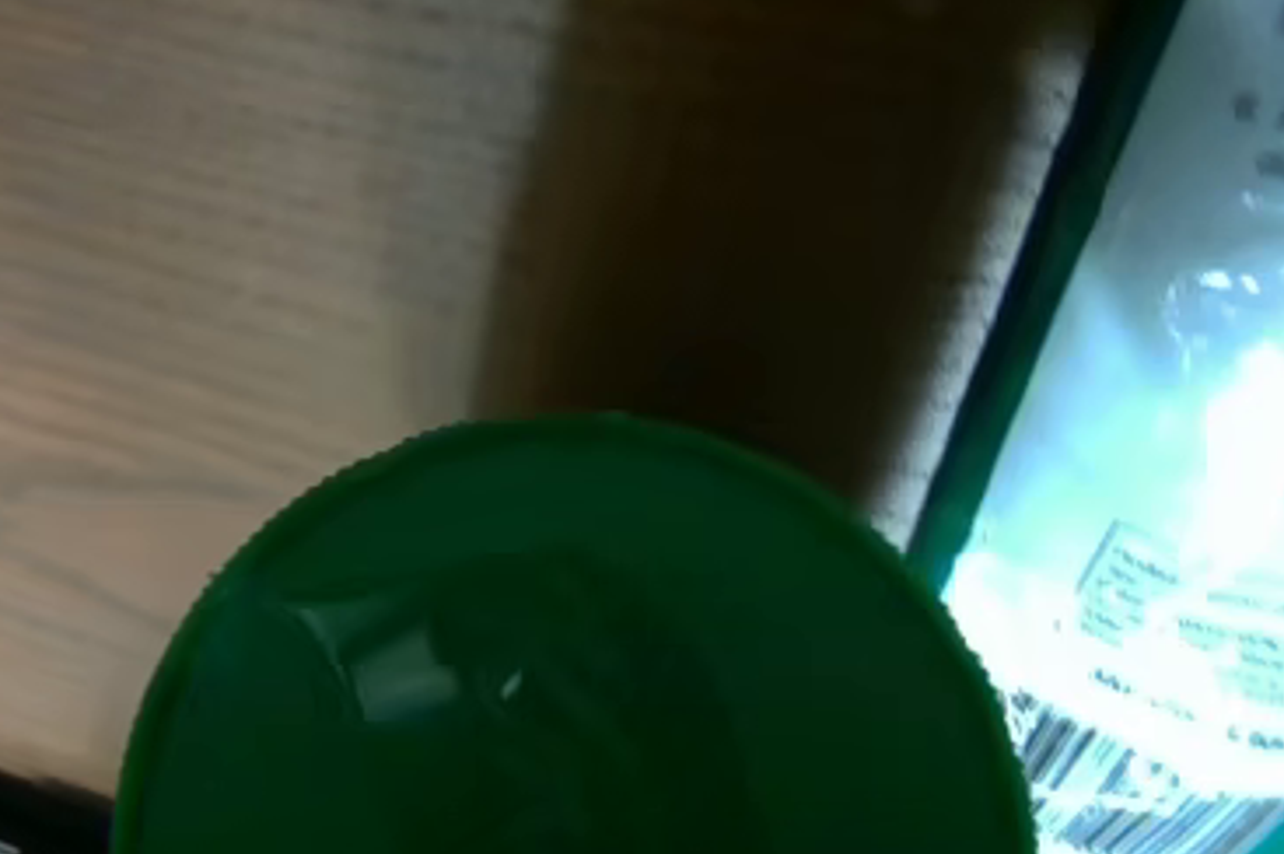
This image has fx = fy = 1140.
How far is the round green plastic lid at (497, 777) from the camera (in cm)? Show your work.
True span ≈ 6.2 cm
Endpoints: (124, 777), (1019, 777)
Span in the image = 1019 − 124 = 895 px
Depth = focal length × true span / span in the image = 1140 × 6.2 / 895 = 7.9 cm
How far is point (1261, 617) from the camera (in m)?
0.119
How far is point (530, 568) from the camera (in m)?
0.080
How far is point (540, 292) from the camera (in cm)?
13.7
